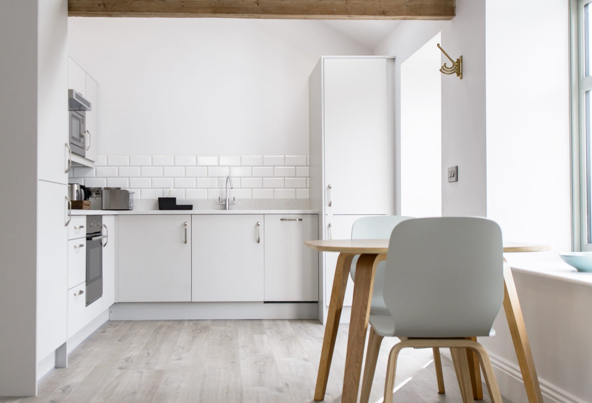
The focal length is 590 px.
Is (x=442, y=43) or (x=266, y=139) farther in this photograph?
(x=266, y=139)

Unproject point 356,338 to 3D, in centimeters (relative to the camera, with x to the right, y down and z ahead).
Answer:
(23, 52, 232)

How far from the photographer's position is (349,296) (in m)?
4.72

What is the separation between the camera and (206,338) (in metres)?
4.13

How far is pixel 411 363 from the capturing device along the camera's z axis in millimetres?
3582

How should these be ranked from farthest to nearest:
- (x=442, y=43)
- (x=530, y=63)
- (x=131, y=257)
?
(x=131, y=257) > (x=442, y=43) > (x=530, y=63)

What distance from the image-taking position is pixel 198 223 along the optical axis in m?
4.80

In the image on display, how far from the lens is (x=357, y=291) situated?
7.73 feet

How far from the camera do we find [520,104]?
3188 mm

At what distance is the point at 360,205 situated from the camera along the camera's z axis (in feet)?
15.8

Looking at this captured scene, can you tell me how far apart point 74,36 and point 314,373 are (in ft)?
12.4

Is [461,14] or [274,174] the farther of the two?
[274,174]

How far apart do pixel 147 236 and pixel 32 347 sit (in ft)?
6.61

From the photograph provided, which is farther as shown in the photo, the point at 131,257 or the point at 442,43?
the point at 131,257

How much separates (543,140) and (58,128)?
8.53 feet

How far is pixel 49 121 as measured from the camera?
3001 mm

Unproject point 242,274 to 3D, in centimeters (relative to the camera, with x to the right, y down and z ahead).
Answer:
(-45, 59, 484)

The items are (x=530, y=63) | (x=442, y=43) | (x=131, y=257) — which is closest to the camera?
(x=530, y=63)

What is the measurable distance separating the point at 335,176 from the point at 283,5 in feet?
5.11

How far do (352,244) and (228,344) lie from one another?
1.81 meters

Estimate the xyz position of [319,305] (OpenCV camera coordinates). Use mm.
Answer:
(181, 822, 4816)

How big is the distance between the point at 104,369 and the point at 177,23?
330 cm

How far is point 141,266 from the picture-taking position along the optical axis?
476 cm
